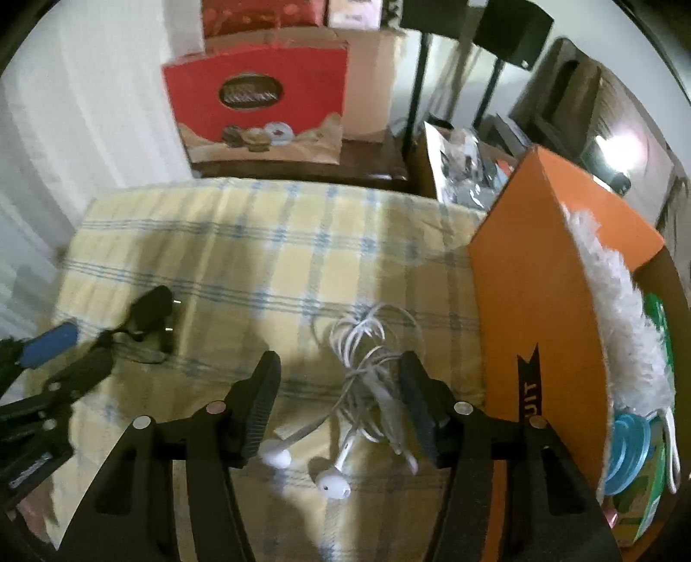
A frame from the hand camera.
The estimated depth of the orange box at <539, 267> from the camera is 4 inches.
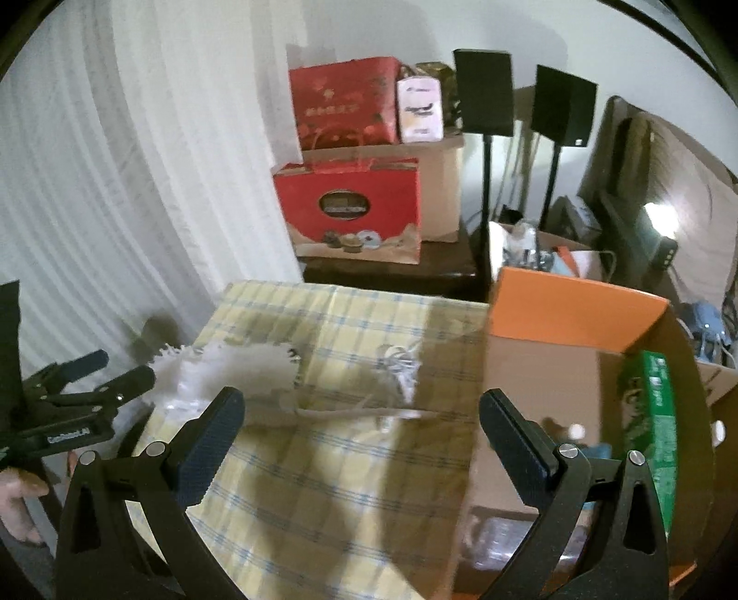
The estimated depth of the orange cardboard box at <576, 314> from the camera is 9 inches.
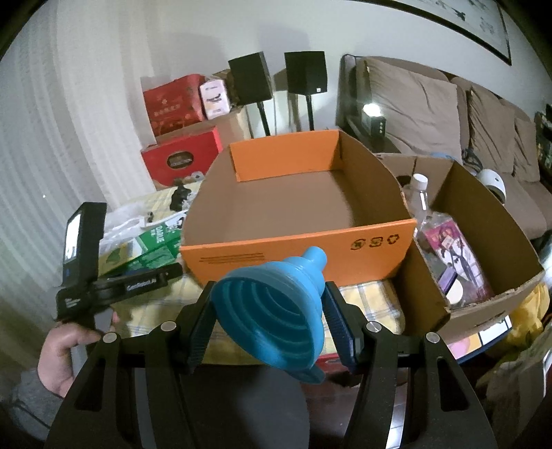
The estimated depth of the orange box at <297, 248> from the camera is 7 inches.
